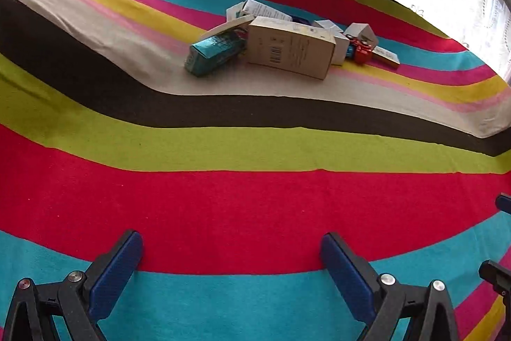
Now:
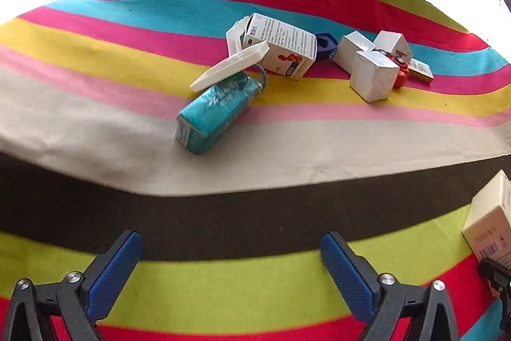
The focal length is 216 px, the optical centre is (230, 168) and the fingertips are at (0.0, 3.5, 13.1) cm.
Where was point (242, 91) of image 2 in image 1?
[233, 41]
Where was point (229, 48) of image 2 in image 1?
[227, 19]
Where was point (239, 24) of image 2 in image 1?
[237, 5]
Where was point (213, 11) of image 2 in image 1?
out of view
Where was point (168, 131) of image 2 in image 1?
[180, 62]
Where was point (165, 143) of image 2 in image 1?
[177, 67]
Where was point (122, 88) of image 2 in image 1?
[152, 31]
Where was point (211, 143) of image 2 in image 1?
[209, 70]
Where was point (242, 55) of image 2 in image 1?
[235, 19]
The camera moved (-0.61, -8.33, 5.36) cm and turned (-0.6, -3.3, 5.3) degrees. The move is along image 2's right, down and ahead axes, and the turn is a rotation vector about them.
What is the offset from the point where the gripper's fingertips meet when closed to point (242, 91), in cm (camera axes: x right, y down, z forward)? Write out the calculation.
Match in image 1: (233, 41)
Lens distortion: too large to triangulate
Depth by eye ~ 14.7 cm
Right of the camera ~ 0.8 cm
Down from the camera ~ -5.5 cm
Offset = (right, down, depth) - fingertips = (0.8, -5.5, 14.7) - (0.0, 3.5, 13.1) = (0.8, -9.0, 1.6) cm
Between the fingers? no
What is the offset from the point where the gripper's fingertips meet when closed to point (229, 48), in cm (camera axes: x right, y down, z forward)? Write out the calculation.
Match in image 1: (227, 19)
Lens distortion: too large to triangulate
Depth by eye ~ 16.6 cm
Right of the camera ~ -0.1 cm
Down from the camera ~ -10.4 cm
Offset = (right, down, depth) - fingertips = (-0.1, -10.4, 16.6) - (0.0, 3.5, 13.1) = (-0.1, -13.9, 3.5) cm
Between the fingers? no
